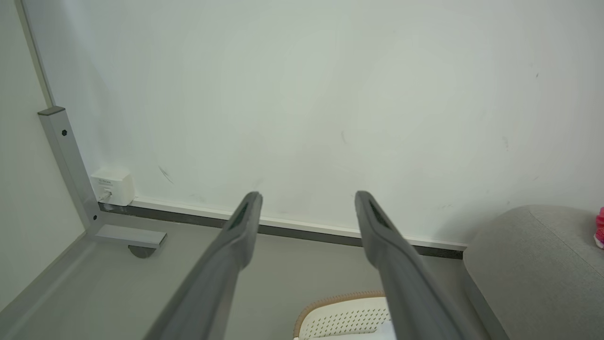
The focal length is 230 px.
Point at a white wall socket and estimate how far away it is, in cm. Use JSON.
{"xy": [110, 180], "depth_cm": 57.2}
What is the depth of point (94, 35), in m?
0.450
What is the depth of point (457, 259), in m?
0.748
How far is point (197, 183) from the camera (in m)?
0.625
